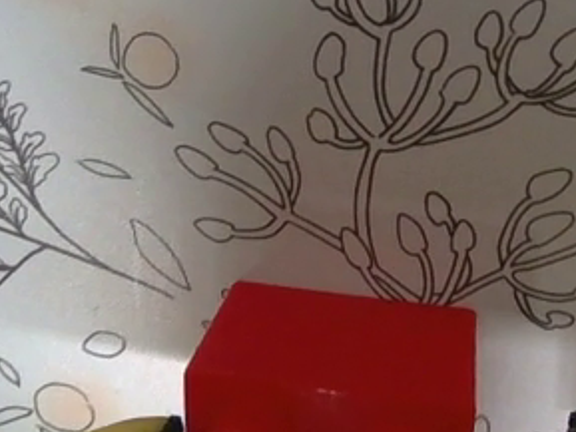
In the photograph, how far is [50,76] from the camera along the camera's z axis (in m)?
0.097

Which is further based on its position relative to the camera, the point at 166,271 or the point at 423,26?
the point at 166,271

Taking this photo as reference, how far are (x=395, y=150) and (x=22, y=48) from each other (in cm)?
4.6

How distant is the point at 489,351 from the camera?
99 mm

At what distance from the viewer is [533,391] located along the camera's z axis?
0.100m

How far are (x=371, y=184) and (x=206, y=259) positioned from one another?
2.4 centimetres

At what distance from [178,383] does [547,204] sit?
5.6cm

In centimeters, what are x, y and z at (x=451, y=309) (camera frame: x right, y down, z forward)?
(2.1, 1.2, 9.7)

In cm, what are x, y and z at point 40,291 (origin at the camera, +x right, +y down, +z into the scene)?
(-3.3, 1.0, 11.0)

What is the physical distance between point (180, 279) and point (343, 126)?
0.031 meters

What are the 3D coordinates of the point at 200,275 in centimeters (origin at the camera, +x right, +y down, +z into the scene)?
(-1.1, 0.8, 10.4)

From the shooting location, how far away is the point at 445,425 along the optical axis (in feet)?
0.269

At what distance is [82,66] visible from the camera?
0.095 metres

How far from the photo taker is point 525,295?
95mm

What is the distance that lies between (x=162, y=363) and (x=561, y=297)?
54 mm

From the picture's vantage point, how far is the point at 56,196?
103 millimetres

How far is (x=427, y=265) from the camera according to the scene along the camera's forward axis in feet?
0.315

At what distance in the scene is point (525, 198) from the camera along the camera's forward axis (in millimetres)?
90

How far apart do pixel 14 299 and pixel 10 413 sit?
0.020 metres
